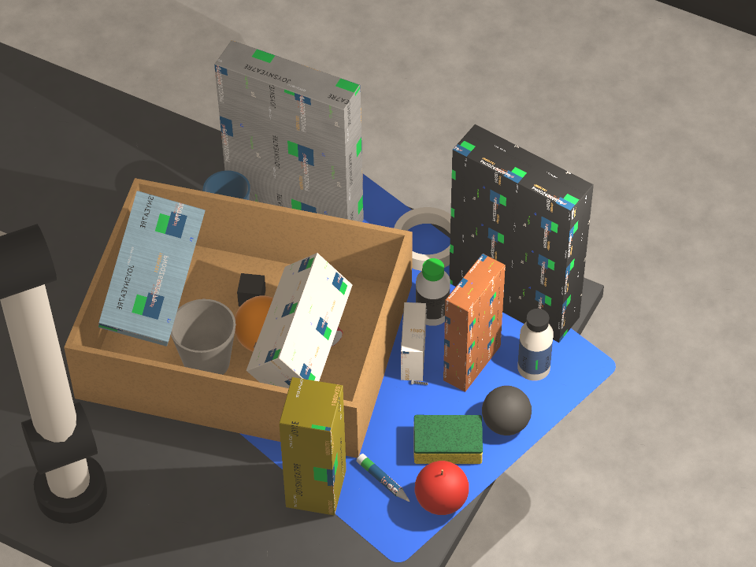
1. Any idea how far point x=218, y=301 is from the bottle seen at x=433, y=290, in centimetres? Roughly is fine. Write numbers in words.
Thirty-one centimetres
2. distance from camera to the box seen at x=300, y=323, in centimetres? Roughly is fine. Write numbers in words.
Two hundred ninety-five centimetres
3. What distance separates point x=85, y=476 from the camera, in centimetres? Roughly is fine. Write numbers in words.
Two hundred eighty-nine centimetres
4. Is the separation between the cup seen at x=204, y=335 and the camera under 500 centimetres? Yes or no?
Yes
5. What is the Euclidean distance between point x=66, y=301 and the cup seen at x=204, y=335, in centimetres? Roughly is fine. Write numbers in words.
Twenty-two centimetres
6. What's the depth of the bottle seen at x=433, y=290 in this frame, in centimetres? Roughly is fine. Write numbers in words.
Three hundred five centimetres
